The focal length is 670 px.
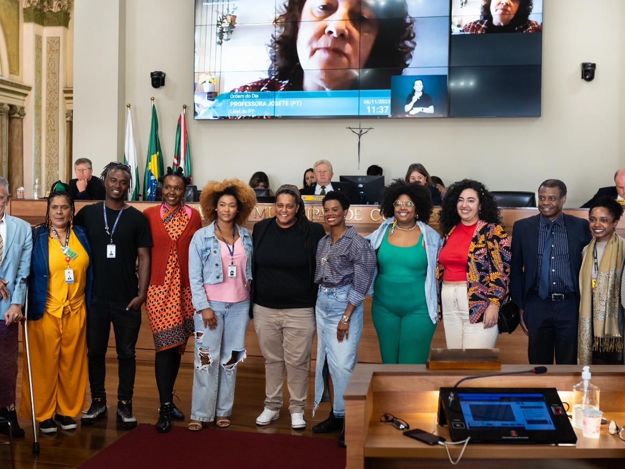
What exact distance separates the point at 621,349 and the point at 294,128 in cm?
611

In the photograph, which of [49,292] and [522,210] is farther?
[522,210]

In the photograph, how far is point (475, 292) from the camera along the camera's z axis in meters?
3.58

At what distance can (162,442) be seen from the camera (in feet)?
12.5

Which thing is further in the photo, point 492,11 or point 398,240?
point 492,11

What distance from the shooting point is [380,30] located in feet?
27.1

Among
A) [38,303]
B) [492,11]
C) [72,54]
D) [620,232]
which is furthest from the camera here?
[72,54]

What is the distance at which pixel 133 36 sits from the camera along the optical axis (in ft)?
30.3

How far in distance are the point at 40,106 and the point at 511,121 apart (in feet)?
24.0

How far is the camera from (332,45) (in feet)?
27.4

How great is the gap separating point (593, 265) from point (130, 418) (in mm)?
2792

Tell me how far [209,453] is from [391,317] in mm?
1245

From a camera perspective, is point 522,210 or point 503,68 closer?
point 522,210

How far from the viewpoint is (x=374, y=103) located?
8362 mm

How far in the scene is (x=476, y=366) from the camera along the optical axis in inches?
108

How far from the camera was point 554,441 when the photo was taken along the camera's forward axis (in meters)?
2.42

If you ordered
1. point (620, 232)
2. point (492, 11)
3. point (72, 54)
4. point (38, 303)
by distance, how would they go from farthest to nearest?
point (72, 54), point (492, 11), point (620, 232), point (38, 303)

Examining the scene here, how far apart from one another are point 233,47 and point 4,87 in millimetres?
3867

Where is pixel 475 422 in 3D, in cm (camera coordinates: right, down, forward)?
(58, 67, 247)

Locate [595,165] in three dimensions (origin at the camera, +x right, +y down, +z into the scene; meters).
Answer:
(3.49, -0.86, 8.48)

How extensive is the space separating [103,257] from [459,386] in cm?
225

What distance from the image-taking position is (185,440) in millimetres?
3858

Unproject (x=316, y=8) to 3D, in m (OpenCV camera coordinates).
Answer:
(0.05, -2.83, 8.37)
